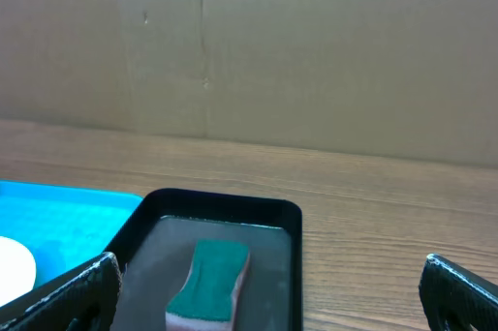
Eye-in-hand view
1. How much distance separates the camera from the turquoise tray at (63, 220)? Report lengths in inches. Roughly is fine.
15 inches.
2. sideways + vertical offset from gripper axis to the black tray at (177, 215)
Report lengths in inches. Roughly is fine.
5 inches left, then 6 inches down.
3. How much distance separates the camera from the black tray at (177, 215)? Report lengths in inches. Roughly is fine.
16 inches.
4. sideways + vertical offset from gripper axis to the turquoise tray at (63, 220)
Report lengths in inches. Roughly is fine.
10 inches left, then 6 inches down.
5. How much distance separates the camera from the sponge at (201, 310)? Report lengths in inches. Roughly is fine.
10 inches.
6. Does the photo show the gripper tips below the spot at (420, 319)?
No.
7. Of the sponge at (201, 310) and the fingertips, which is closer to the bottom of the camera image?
The sponge at (201, 310).
